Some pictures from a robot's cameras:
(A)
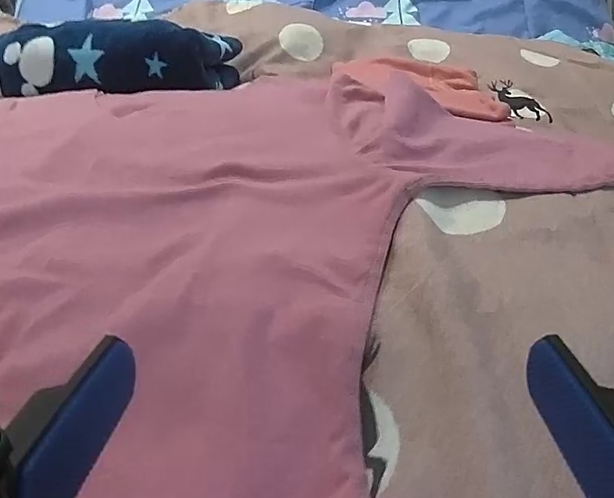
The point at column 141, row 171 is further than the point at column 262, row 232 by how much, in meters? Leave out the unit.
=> 0.046
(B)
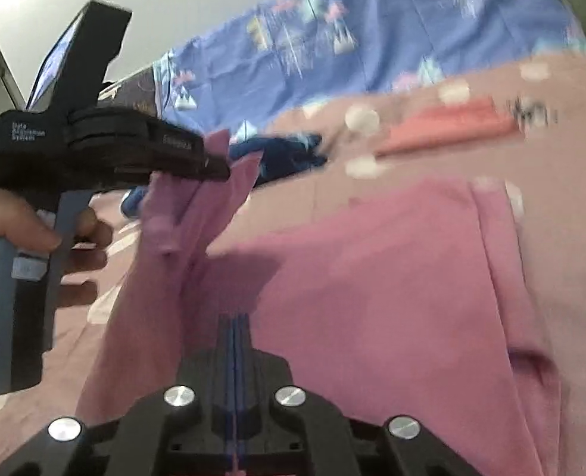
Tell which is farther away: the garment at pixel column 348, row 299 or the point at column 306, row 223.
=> point at column 306, row 223
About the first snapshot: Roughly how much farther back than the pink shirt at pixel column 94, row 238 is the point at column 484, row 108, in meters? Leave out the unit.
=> 0.174
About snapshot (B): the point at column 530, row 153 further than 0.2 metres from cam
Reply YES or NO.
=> YES
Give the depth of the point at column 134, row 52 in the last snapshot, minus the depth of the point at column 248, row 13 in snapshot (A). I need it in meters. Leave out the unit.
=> 0.653
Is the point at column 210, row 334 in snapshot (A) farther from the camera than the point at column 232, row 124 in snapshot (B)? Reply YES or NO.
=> NO
